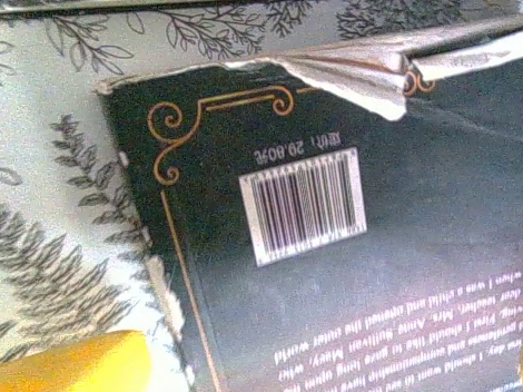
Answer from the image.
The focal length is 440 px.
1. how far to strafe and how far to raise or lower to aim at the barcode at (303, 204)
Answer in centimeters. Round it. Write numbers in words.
left: one centimetre, up: two centimetres
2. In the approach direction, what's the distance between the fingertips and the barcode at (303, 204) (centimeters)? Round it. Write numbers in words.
two centimetres
